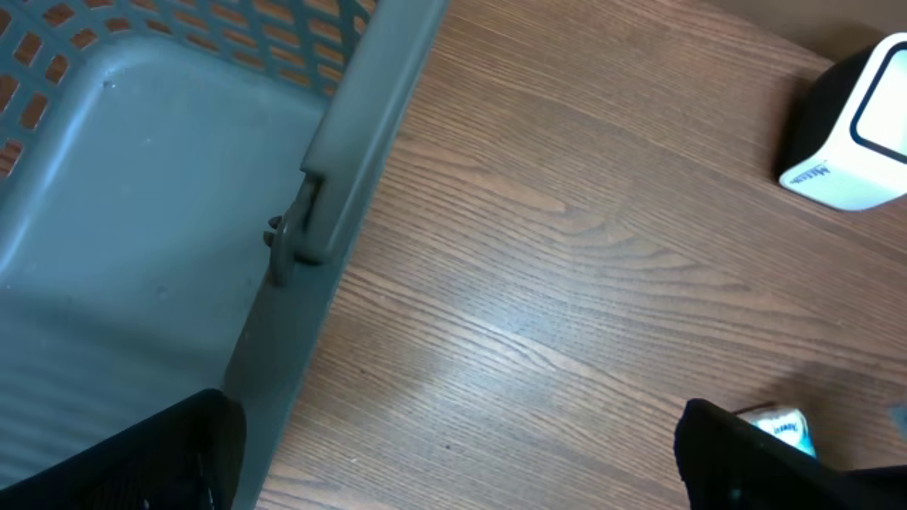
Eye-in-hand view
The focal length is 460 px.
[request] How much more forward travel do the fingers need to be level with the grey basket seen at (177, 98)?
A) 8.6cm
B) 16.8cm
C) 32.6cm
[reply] C
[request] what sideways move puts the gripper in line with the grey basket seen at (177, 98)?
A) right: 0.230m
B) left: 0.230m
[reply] B
